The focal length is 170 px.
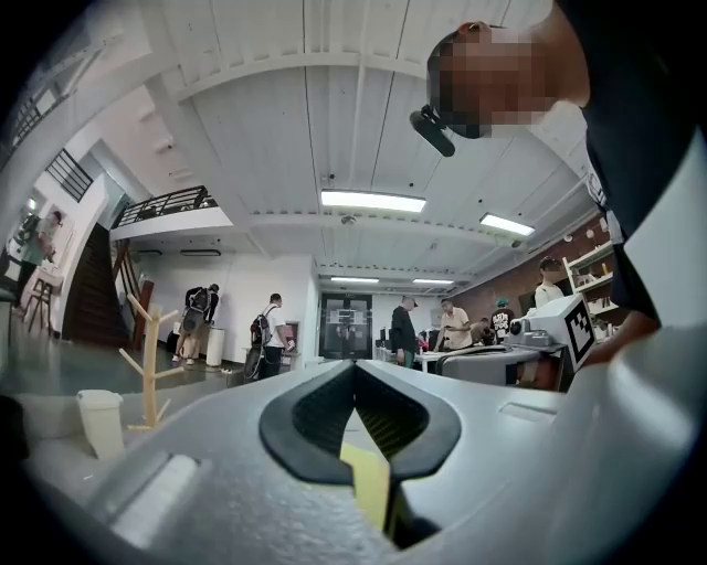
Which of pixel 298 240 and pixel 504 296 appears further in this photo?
pixel 504 296

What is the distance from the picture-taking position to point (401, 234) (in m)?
3.179

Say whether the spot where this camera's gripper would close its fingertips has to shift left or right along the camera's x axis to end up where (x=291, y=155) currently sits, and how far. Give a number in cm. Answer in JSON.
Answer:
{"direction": "left", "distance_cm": 75.4}

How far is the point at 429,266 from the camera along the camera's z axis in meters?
4.562

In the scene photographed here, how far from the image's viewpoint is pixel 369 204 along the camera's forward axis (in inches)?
74.92

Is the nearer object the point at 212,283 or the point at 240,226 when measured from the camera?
the point at 240,226

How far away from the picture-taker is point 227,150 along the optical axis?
143.1cm

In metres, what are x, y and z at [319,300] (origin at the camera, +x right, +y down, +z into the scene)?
(-1.047, 0.644, 5.095)

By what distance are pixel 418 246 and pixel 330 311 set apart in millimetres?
3213

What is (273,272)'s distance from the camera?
12.128ft

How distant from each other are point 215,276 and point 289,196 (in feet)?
9.891

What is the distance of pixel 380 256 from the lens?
13.416ft

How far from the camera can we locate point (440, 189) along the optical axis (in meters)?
2.083

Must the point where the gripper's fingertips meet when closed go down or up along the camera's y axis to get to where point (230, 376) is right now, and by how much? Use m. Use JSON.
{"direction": "down", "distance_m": 1.592}

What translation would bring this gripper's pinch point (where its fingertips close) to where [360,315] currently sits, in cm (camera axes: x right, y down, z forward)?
(22.2, 106.1, 510.0)

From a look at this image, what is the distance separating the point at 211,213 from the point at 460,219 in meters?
4.675

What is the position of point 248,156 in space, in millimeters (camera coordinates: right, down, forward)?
(-1302, -1537, 1569)

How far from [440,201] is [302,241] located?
107.57 inches

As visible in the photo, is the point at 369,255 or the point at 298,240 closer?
the point at 298,240

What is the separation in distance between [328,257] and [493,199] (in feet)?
11.952

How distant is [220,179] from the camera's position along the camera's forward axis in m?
1.695

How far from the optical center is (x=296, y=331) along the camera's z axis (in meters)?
3.234

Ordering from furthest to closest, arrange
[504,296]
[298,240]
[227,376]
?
[504,296] > [298,240] > [227,376]

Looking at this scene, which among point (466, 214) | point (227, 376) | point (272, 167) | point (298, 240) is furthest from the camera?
point (298, 240)

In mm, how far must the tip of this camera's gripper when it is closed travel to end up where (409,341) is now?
2541

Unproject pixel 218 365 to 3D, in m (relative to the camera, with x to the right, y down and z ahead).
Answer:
(-2.684, 1.709, 2.552)

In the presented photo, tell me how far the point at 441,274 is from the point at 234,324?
19.162 ft
